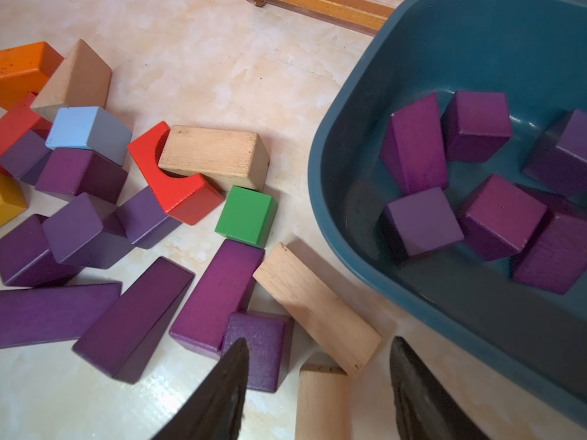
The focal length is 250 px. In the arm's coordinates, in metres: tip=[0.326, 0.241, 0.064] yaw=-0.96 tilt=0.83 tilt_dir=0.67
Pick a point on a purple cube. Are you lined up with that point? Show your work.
Purple cube: pixel (263, 342)
Where the gripper would land, going straight down: (322, 341)
Offset right in the picture ~ -0.027 m
Offset up in the picture ~ 0.001 m
Picture right, in the arm's axes = (cos(yaw), sin(yaw)) = (cos(-0.96), sin(-0.96)) = (0.574, -0.819)
Picture up, in the arm's axes = (-sin(yaw), cos(yaw)) = (0.819, 0.574)
Move = offset right * picture right + offset up * picture up = -0.027 * (0.574, -0.819) + 0.001 * (0.819, 0.574) = (-0.015, 0.023) m
Target = tip + move = (0.326, 0.241) + (-0.015, 0.023) = (0.311, 0.264) m
Distance to move = sqrt((-0.015)**2 + 0.023**2) = 0.027 m
Lined up (within 0.02 m)? 0.027 >= 0.02, so no
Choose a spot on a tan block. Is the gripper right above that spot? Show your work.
Tan block: pixel (322, 403)
Where the gripper would land, going straight down: (322, 341)
Offset right in the picture ~ -0.001 m
Offset up in the picture ~ -0.025 m
Picture right, in the arm's axes = (cos(yaw), sin(yaw)) = (cos(-0.96), sin(-0.96)) = (0.574, -0.819)
Picture up, in the arm's axes = (-sin(yaw), cos(yaw)) = (0.819, 0.574)
Move = offset right * picture right + offset up * picture up = -0.001 * (0.574, -0.819) + (-0.025) * (0.819, 0.574) = (-0.021, -0.014) m
Target = tip + move = (0.326, 0.241) + (-0.021, -0.014) = (0.305, 0.227) m
Distance to move = sqrt((-0.021)**2 + (-0.014)**2) = 0.025 m
Lined up (within 0.02 m)? 0.025 >= 0.02, so no
